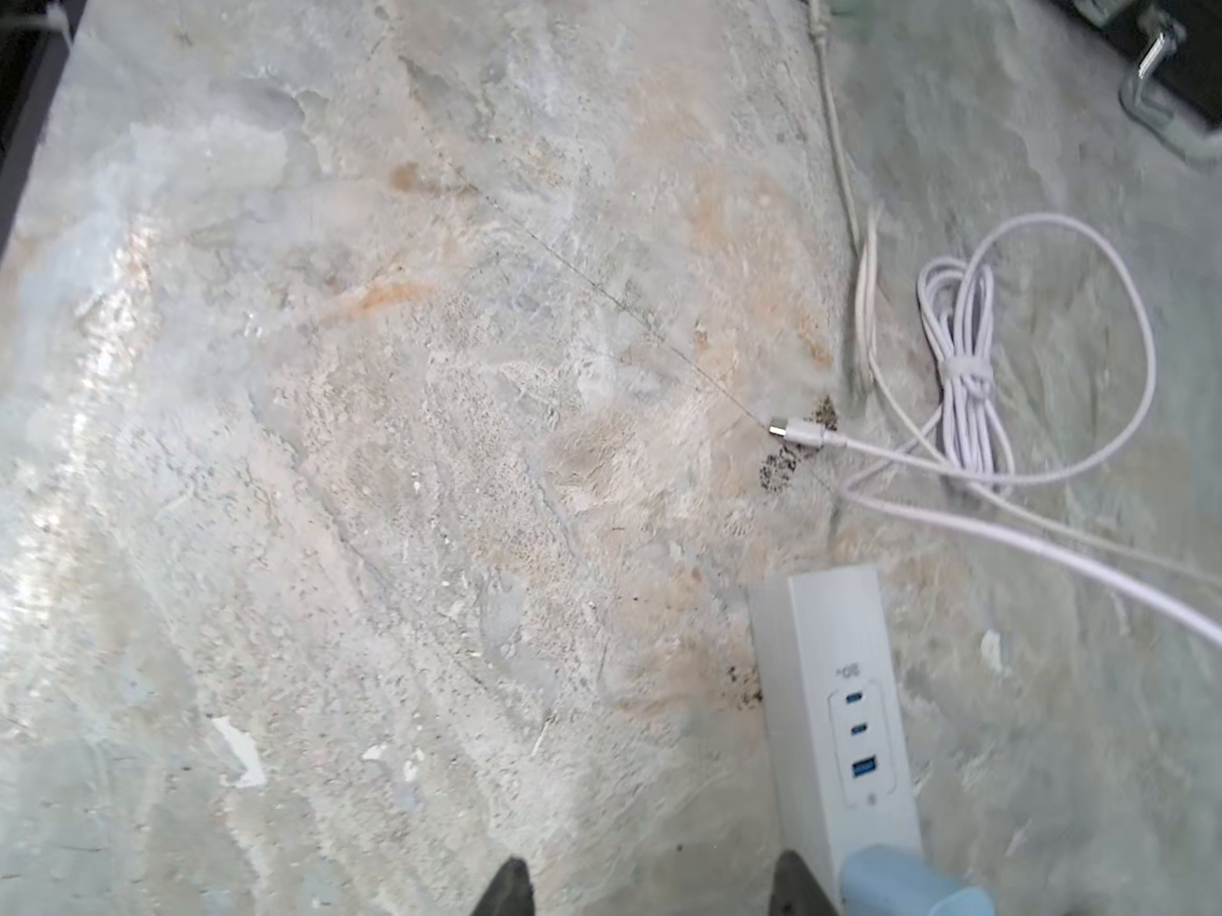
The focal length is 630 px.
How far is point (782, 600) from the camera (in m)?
0.237
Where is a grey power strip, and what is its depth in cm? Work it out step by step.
Location: (818, 614)
Edges: (770, 744), (901, 724)
Apparent size = sqrt((901 - 770)^2 + (744 - 724)^2) = 133 px
Physical size: about 5.1 cm
Distance from the camera = focal length * physical size / apparent size = 630 * 5.1 / 133 = 24.2 cm
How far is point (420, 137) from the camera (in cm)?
23.2
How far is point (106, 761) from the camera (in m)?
0.173
